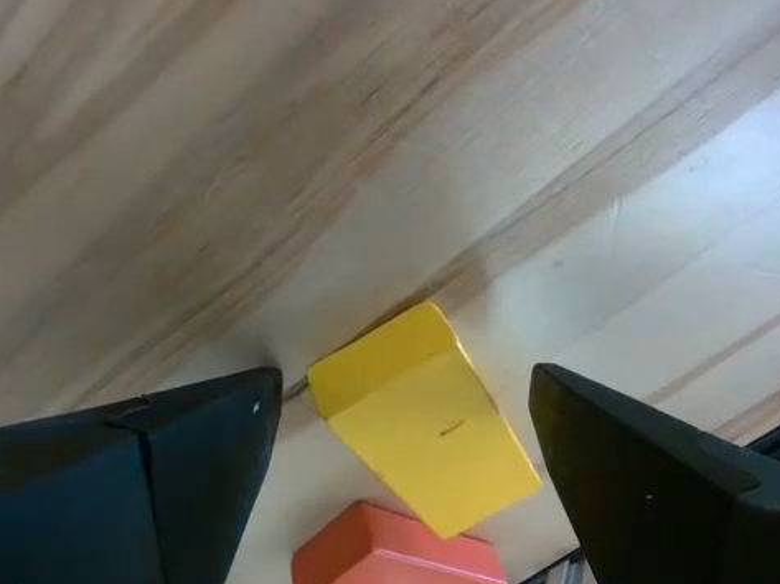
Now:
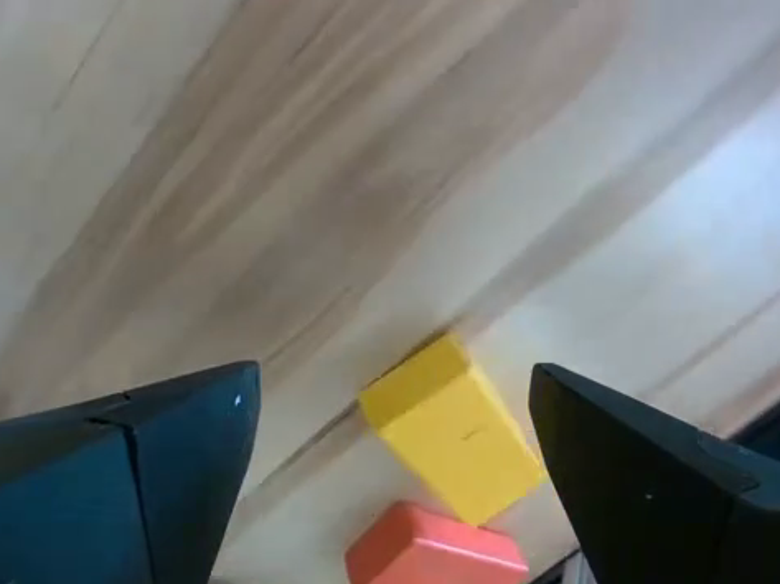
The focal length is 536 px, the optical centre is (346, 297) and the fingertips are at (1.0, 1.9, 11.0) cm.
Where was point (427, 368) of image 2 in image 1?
[399, 343]
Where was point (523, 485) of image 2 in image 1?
[515, 494]
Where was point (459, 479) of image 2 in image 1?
[433, 485]
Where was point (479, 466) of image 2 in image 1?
[458, 470]
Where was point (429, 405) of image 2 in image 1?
[398, 389]
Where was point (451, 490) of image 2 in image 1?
[419, 498]
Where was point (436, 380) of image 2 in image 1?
[409, 360]
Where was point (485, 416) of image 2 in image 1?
[471, 407]
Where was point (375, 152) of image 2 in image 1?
[329, 30]
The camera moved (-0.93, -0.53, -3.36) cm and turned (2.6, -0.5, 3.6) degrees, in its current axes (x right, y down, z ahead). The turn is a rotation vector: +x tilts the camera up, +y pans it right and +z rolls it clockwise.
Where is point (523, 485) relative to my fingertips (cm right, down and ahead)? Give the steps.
Same point in image 1: (515, 494)
Lens distortion: small
Without the rotation = (515, 494) rotated by (-2.6, 0.5, -3.6) degrees = (536, 511)
Parallax in y = 511 − 485 = 26 px
Pixels from centre = 511 − 297 = 214 px
Depth = (focal length × move down − pixels from centre × move ahead) ÷ parallax = (536 × (-0.53) − 214 × (-3.36)) ÷ 26 = (-284.08 − (-719.04)) ÷ 26 = 434.96 ÷ 26 = 16.7 cm
Right of the camera = (x − centre x) × depth ÷ focal length = (523 − 346) × 16.7 ÷ 536 = 5.5 cm
Down from the camera = (y − centre y) × depth ÷ focal length = (485 − 297) × 16.7 ÷ 536 = 5.9 cm
From the fingertips = (right, down, depth) − fingertips = (5.5, 5.9, 16.7) − (1.0, 1.9, 11.0) = (4.5, 4.0, 5.7) cm
Between the fingers? no
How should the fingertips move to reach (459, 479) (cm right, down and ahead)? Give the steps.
Same point in image 1: (433, 485)
Lens distortion: small
Without the rotation = (433, 485) rotated by (-2.6, 0.5, -3.6) degrees = (452, 507)
Parallax in y = 507 − 479 = 28 px
Pixels from centre = 507 − 297 = 210 px
Depth = (focal length × move down − pixels from centre × move ahead) ÷ parallax = (536 × (-0.53) − 210 × (-3.36)) ÷ 28 = (-284.08 − (-705.6)) ÷ 28 = 421.52 ÷ 28 = 15.1 cm
Right of the camera = (x − centre x) × depth ÷ focal length = (459 − 346) × 15.1 ÷ 536 = 3.2 cm
Down from the camera = (y − centre y) × depth ÷ focal length = (479 − 297) × 15.1 ÷ 536 = 5.1 cm
From the fingertips = (right, down, depth) − fingertips = (3.2, 5.1, 15.1) − (1.0, 1.9, 11.0) = (2.2, 3.2, 4.1) cm
Between the fingers? no
